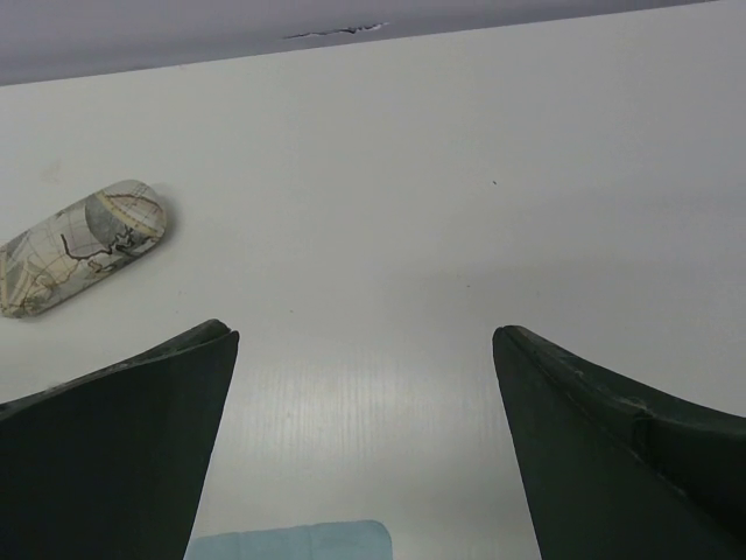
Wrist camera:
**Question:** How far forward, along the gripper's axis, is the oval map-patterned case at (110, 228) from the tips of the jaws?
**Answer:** About 17.6 cm along the axis.

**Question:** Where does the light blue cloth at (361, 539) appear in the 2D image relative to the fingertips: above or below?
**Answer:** The light blue cloth at (361, 539) appears below the fingertips in the 2D image.

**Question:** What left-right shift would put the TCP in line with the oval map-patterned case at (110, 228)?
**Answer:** I'd say 20.2 cm to the left.

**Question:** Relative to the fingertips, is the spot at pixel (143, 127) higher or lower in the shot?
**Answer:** The spot at pixel (143, 127) is higher in the shot.

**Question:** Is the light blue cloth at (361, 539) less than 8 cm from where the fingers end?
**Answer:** no

